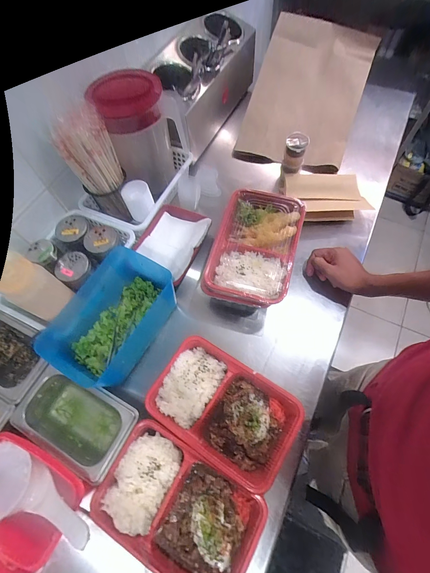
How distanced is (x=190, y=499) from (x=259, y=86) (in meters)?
0.966

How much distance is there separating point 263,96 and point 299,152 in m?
0.311

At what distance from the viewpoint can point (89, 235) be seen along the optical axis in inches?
20.73

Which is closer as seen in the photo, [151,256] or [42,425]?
[42,425]

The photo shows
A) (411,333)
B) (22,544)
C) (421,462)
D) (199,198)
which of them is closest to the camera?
(421,462)

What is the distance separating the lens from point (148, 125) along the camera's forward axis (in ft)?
1.710

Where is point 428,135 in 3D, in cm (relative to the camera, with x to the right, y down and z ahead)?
(98.0, -69.5, 127.1)

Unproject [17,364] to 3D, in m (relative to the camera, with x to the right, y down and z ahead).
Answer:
(-0.360, 0.143, 0.503)

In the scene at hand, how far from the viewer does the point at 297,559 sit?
3.105 ft

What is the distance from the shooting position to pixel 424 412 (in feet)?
0.737

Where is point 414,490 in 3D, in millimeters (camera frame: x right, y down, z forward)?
(154, 157, 212)

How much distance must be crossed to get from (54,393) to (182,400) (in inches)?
8.62

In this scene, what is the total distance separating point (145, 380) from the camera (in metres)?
0.512

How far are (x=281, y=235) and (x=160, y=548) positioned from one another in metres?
0.497

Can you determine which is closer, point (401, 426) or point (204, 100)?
point (401, 426)

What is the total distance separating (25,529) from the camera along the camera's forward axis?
0.371m

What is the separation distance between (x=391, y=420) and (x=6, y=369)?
1.955ft

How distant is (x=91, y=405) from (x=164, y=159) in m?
0.515

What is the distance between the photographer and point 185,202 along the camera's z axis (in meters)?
0.650

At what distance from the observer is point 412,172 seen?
137.5 centimetres

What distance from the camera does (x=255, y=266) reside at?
1.577 ft

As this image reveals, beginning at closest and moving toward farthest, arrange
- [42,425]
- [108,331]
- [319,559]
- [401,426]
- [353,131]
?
[401,426] < [42,425] < [108,331] < [353,131] < [319,559]

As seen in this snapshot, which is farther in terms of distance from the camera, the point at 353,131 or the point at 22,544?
the point at 353,131
